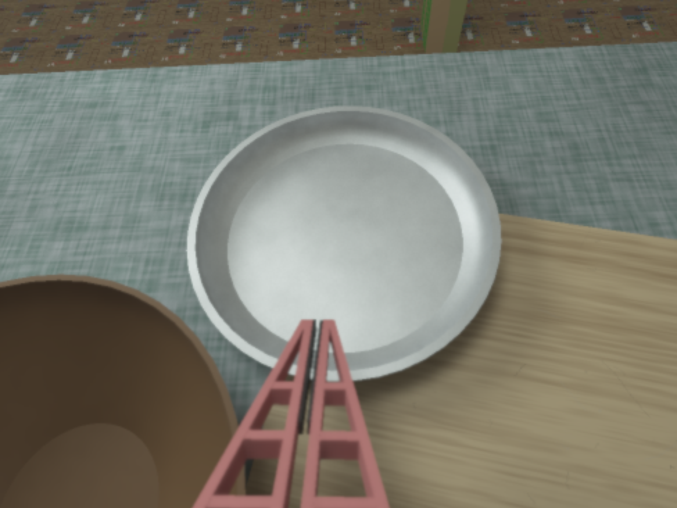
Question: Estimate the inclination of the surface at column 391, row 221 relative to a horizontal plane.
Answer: approximately 0 deg

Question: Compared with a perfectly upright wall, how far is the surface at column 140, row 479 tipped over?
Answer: approximately 90 deg

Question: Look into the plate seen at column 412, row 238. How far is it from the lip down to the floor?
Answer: approximately 1.5 centimetres

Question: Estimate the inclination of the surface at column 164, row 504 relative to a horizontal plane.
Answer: approximately 33 deg

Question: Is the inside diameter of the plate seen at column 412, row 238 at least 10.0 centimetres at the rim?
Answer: yes

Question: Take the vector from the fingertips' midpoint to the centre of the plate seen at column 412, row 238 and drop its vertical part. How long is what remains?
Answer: approximately 6.5 centimetres

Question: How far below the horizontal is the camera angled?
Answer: approximately 64 deg

